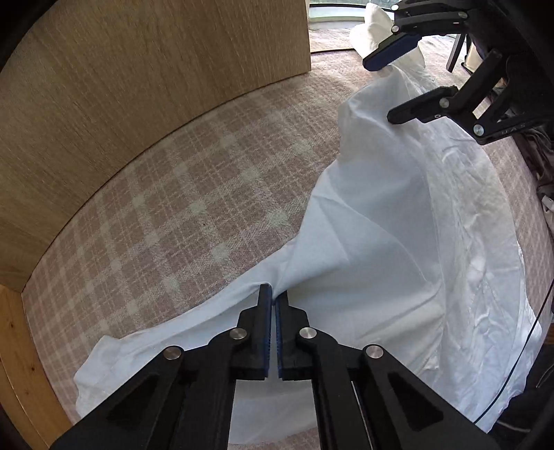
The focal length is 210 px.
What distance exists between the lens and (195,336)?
12.2cm

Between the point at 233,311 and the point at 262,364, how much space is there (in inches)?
2.36

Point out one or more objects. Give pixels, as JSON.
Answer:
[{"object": "pale wooden panel", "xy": [138, 69]}, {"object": "thin black cable", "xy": [527, 340]}, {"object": "white cotton shirt", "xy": [398, 242]}]

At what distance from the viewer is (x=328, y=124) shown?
167 millimetres

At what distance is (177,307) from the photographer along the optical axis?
0.471 ft

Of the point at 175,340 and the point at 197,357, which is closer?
the point at 197,357

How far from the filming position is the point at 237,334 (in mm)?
77

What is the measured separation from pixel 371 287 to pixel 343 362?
7.2 cm

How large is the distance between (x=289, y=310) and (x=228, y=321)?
0.05 m

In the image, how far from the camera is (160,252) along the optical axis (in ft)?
0.51

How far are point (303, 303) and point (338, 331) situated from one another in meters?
0.03

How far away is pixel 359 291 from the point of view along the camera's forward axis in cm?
12.2

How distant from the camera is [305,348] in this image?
7.3 centimetres

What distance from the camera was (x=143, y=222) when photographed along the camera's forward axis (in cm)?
16.0

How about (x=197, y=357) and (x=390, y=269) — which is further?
(x=390, y=269)

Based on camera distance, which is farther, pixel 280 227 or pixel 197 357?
pixel 280 227

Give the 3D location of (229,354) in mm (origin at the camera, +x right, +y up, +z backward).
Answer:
(-16, -44, -67)

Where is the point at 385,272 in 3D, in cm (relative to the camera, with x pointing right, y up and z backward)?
(7.2, -2.6, -12.2)
